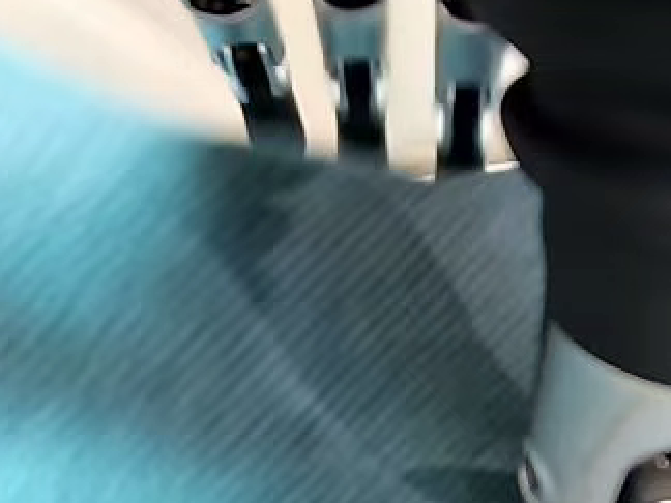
blue cloth (x, y):
[56, 495]
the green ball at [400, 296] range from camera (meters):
Not visible.
sensor-to-spot at pixel [3, 421] distance (meters):
0.128
Euclidean the spot at pixel [665, 174]–the spot at pixel [247, 5] (meters):
0.094
